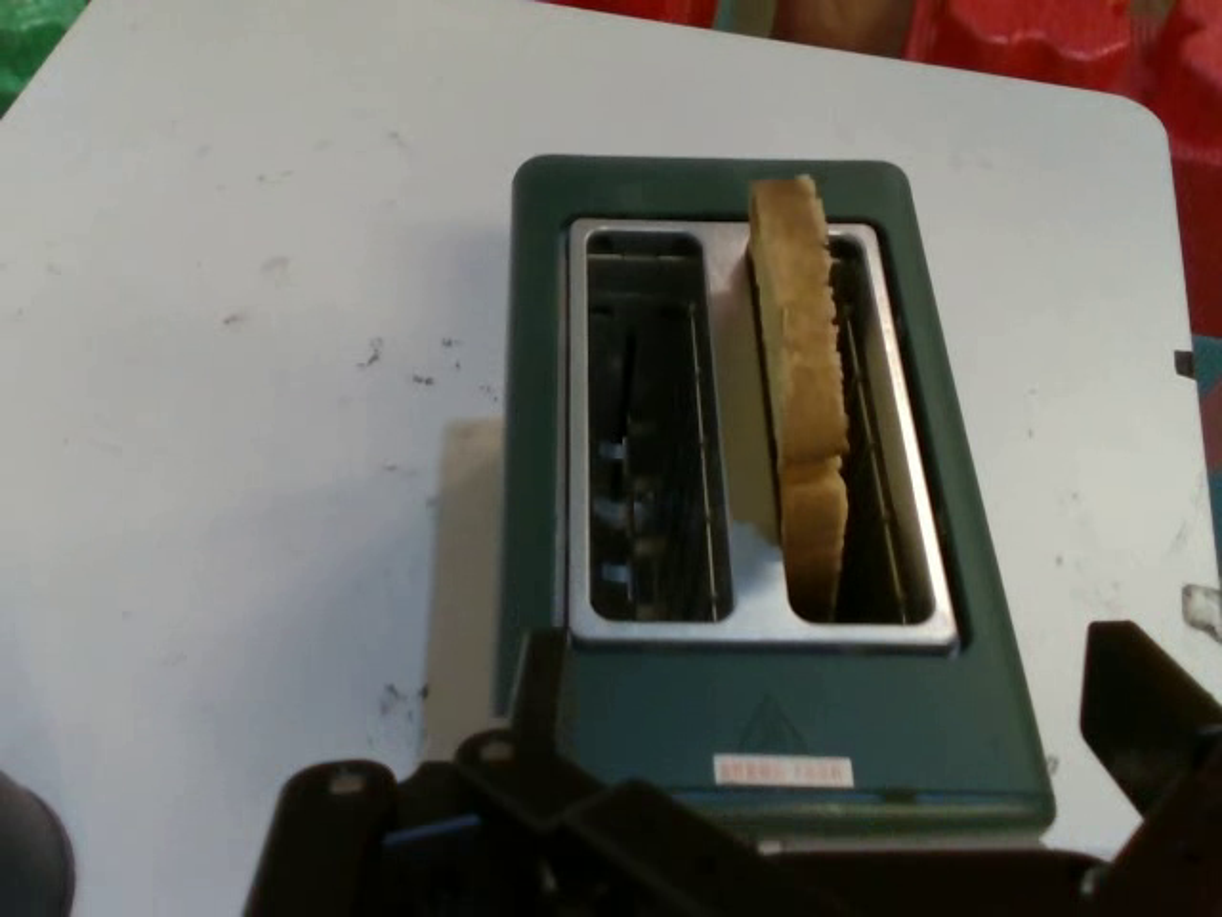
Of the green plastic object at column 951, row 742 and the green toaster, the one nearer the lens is the green plastic object.
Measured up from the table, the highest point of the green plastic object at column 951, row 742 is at 15.9 centimetres.
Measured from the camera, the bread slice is 27.3 centimetres away.
